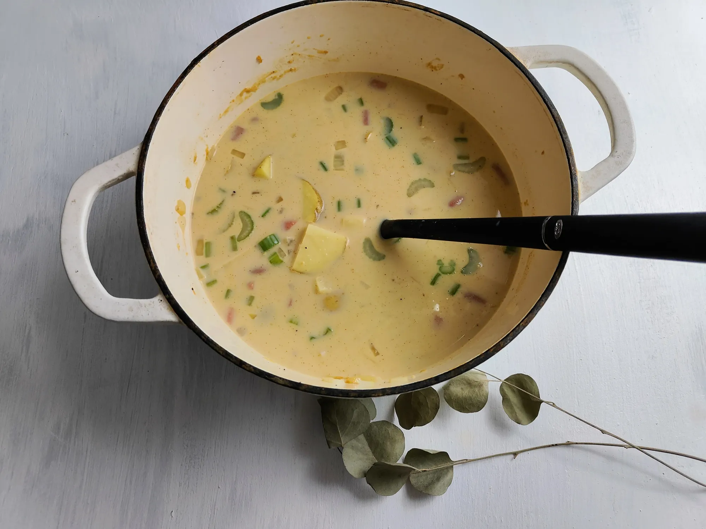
Compute the depth of the diced potato chunk at (317, 249) in camera coordinates. I need it in mm. Roughly is fine. Don't use digits.
Five hundred eighteen millimetres
If you measured the diced potato chunk at (317, 249) with a tape, what would you get along its longest side in mm? Roughly is fine. Don't use digits.
Forty-two millimetres
Ignore everything else; how wide is the creamy soup at (332, 219) in mm? Roughly is fine. Don't use digits.
Two hundred twenty-six millimetres
What is the distance between the camera and the pot handle at (80, 247) in mm? Roughly is fine. Don't use digits.
Four hundred forty-five millimetres
Work out how far the creamy soup at (332, 219) is from the camera's viewpoint. I need it in mm. Roughly is fine. Don't use digits.
Five hundred thirty millimetres
